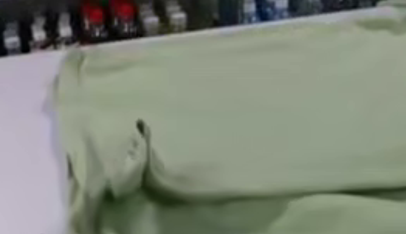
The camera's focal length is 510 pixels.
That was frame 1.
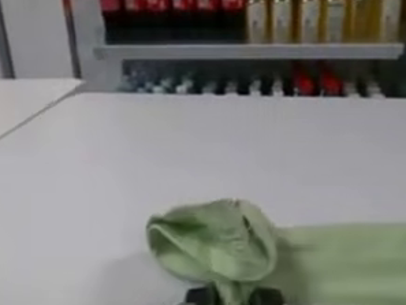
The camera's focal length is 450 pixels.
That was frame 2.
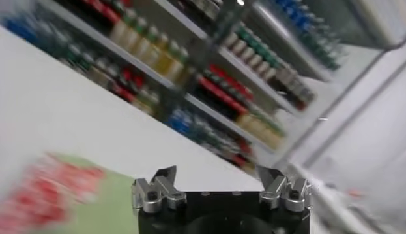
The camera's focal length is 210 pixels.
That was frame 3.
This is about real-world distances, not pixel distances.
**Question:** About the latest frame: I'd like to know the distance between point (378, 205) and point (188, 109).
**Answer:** Approximately 3.186 m

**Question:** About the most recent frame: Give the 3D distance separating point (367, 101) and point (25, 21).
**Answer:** Approximately 2.979 m

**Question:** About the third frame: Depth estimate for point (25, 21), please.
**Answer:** Approximately 1.065 m

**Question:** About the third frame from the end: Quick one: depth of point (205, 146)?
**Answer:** Approximately 0.304 m

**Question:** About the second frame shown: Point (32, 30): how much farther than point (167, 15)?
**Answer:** Approximately 0.752 m

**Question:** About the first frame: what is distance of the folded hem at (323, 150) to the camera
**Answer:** Approximately 0.303 m

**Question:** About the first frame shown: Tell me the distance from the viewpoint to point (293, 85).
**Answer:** Approximately 0.371 m

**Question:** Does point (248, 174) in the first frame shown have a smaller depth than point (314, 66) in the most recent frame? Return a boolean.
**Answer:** True

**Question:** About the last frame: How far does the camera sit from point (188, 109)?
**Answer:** Approximately 1.588 m

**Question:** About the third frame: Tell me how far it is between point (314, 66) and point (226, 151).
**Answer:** Approximately 0.876 m

